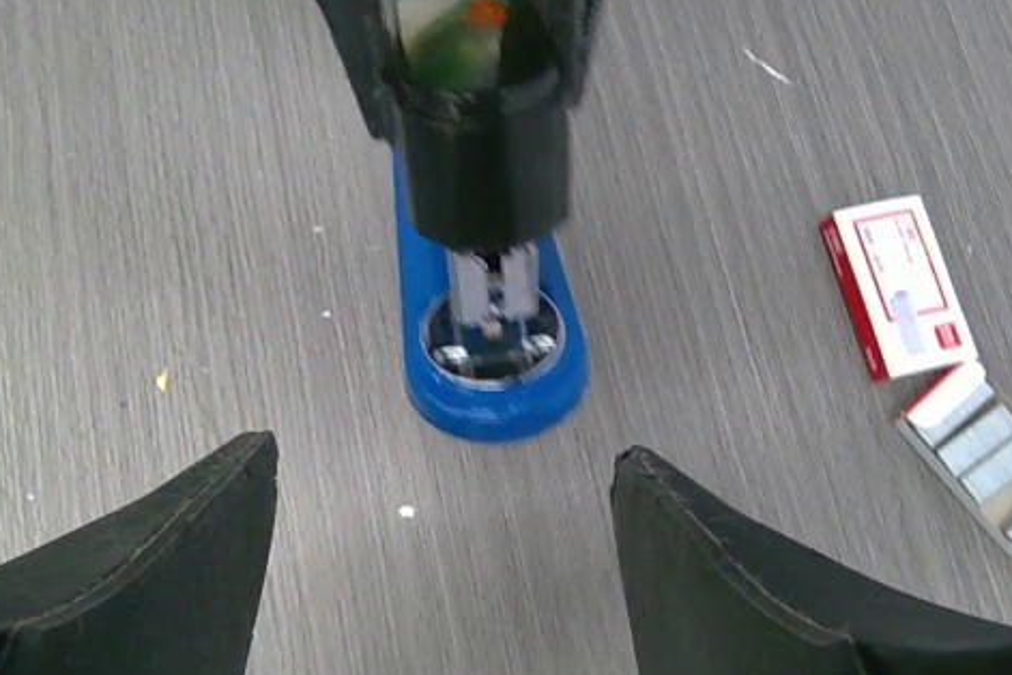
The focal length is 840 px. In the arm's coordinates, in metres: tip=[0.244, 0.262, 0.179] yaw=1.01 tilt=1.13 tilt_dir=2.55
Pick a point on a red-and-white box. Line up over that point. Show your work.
Red-and-white box: pixel (879, 246)
Spot straight below the gripper: (412, 522)
Gap right in the image ≈ 0.180 m
Gap up in the image ≈ 0.107 m
Image right, in the arm's axes = (cos(yaw), sin(yaw)) = (cos(1.01), sin(1.01)) = (0.532, 0.847)
Image up, in the arm's axes = (-sin(yaw), cos(yaw)) = (-0.847, 0.532)
Move = gap right × image right + gap up × image up = 0.180 × (0.532, 0.847) + 0.107 × (-0.847, 0.532) = (0.005, 0.209) m
Target = tip + move = (0.244, 0.262) + (0.005, 0.209) = (0.249, 0.471) m
Length of the move = √(0.005² + 0.209²) = 0.209 m
Lined up before the move (within 0.02 m)? 0.209 ≥ 0.02, so no
